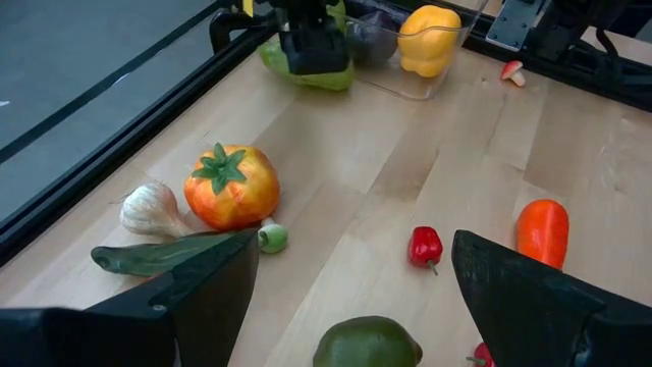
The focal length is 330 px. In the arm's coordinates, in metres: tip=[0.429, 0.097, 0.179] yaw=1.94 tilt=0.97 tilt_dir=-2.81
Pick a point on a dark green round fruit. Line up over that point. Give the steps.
Dark green round fruit: pixel (368, 342)
Going straight down, the gripper lands at: (335, 337)
Error right in the image ≈ 0.022 m
Error up in the image ≈ -0.004 m
Image right, in the arm's axes = (cos(yaw), sin(yaw)) = (cos(1.94), sin(1.94)) = (-0.361, 0.933)
Image up, in the arm's axes = (-sin(yaw), cos(yaw)) = (-0.933, -0.361)
Move = error right * image right + error up * image up = 0.022 * (-0.361, 0.933) + (-0.004) * (-0.933, -0.361) = (-0.004, 0.022) m
New position = tip + move = (0.429, 0.097) + (-0.004, 0.022) = (0.425, 0.119) m
Length of the move = sqrt((-0.004)^2 + 0.022^2) = 0.022 m
Lined up to begin with (within 0.02 m)? 0.022 >= 0.02, so no
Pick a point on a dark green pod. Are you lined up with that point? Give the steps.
Dark green pod: pixel (141, 260)
Going straight down, the gripper lands at: (335, 337)
Error right in the image ≈ -0.155 m
Error up in the image ≈ 0.057 m
Image right, in the arm's axes = (cos(yaw), sin(yaw)) = (cos(1.94), sin(1.94)) = (-0.361, 0.933)
Image up, in the arm's axes = (-sin(yaw), cos(yaw)) = (-0.933, -0.361)
Move = error right * image right + error up * image up = -0.155 * (-0.361, 0.933) + 0.057 * (-0.933, -0.361) = (0.003, -0.165) m
New position = tip + move = (0.429, 0.097) + (0.003, -0.165) = (0.432, -0.068) m
Length of the move = sqrt(0.003^2 + (-0.165)^2) = 0.165 m
Lined up (within 0.02 m)? 0.165 >= 0.02, so no
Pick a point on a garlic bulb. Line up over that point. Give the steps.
Garlic bulb: pixel (150, 217)
Going straight down, the gripper lands at: (335, 337)
Error right in the image ≈ -0.157 m
Error up in the image ≈ 0.094 m
Image right, in the arm's axes = (cos(yaw), sin(yaw)) = (cos(1.94), sin(1.94)) = (-0.361, 0.933)
Image up, in the arm's axes = (-sin(yaw), cos(yaw)) = (-0.933, -0.361)
Move = error right * image right + error up * image up = -0.157 * (-0.361, 0.933) + 0.094 * (-0.933, -0.361) = (-0.031, -0.180) m
New position = tip + move = (0.429, 0.097) + (-0.031, -0.180) = (0.398, -0.083) m
Length of the move = sqrt((-0.031)^2 + (-0.180)^2) = 0.183 m
Lined up to begin with (within 0.02 m)? 0.183 >= 0.02, so no
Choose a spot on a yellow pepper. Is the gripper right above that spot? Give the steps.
Yellow pepper: pixel (426, 45)
Going straight down, the gripper lands at: (335, 337)
Error right in the image ≈ 0.113 m
Error up in the image ≈ 0.320 m
Image right, in the arm's axes = (cos(yaw), sin(yaw)) = (cos(1.94), sin(1.94)) = (-0.361, 0.933)
Image up, in the arm's axes = (-sin(yaw), cos(yaw)) = (-0.933, -0.361)
Move = error right * image right + error up * image up = 0.113 * (-0.361, 0.933) + 0.320 * (-0.933, -0.361) = (-0.339, -0.010) m
New position = tip + move = (0.429, 0.097) + (-0.339, -0.010) = (0.090, 0.087) m
Length of the move = sqrt((-0.339)^2 + (-0.010)^2) = 0.339 m
Lined up (within 0.02 m)? 0.339 >= 0.02, so no
